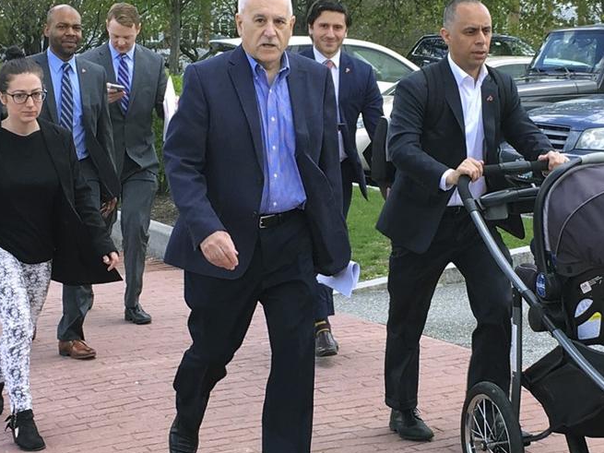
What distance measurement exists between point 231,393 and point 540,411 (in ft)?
5.54

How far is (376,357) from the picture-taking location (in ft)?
26.2

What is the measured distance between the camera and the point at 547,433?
200 inches

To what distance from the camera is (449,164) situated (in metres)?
5.99

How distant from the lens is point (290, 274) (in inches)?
214

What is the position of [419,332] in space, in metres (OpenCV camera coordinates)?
(0.55, 0.50, 6.26)

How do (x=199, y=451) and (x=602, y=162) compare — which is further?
(x=199, y=451)

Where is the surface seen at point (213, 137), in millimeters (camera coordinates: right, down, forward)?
(-352, -353, 5317)

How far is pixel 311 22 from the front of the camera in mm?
8041

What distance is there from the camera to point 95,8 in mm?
34092

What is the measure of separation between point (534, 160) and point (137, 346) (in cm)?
362

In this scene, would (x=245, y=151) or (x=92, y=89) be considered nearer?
(x=245, y=151)

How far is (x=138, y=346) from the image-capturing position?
8.53m

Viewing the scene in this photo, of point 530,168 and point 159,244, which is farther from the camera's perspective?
point 159,244

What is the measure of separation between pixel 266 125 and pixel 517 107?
1365 mm

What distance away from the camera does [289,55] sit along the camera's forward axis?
5.50m

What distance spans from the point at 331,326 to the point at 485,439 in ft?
12.0

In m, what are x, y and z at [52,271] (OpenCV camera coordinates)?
(-1.28, 0.23, 6.83)

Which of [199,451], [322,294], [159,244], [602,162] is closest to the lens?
[602,162]

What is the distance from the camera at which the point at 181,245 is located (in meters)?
5.42

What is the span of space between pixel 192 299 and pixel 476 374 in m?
1.35

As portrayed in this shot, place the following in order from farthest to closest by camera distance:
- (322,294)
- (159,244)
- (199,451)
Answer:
1. (159,244)
2. (322,294)
3. (199,451)

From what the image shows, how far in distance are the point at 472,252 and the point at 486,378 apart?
0.57 meters
